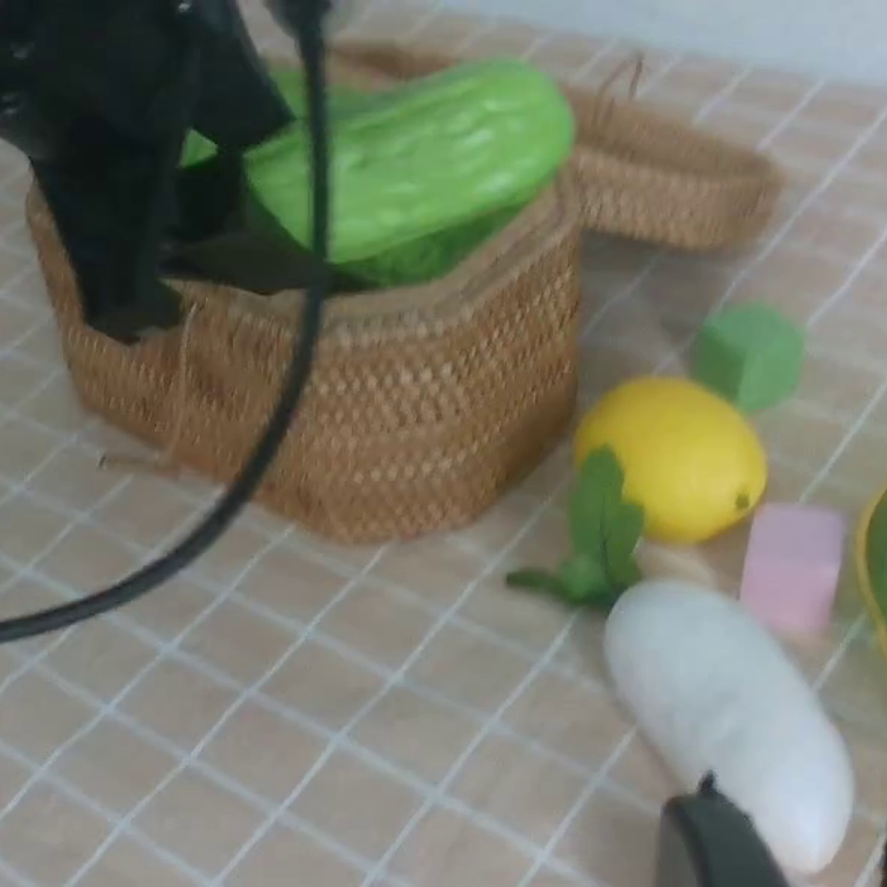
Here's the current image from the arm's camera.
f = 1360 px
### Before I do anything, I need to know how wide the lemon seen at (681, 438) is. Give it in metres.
The lemon seen at (681, 438): about 0.077 metres.

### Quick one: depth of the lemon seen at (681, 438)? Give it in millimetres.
Looks like 570 millimetres.

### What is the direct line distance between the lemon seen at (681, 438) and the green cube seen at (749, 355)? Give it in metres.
0.094 metres or so.

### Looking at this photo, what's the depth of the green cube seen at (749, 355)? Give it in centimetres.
The green cube seen at (749, 355) sits about 63.6 centimetres away.

